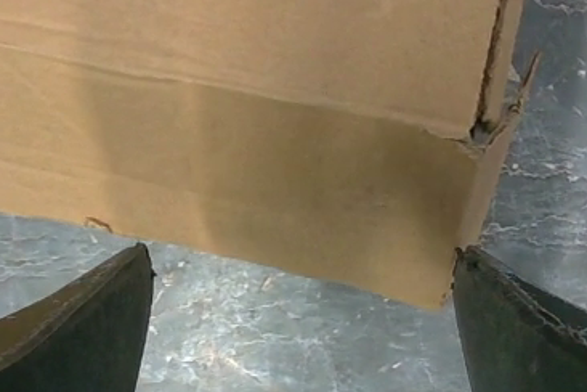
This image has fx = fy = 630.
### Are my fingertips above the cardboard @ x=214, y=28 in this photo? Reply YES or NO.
NO

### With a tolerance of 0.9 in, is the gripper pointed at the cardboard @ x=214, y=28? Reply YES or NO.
NO

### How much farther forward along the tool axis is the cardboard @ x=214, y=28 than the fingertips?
1.2 in

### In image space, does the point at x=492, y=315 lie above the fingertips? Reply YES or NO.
NO

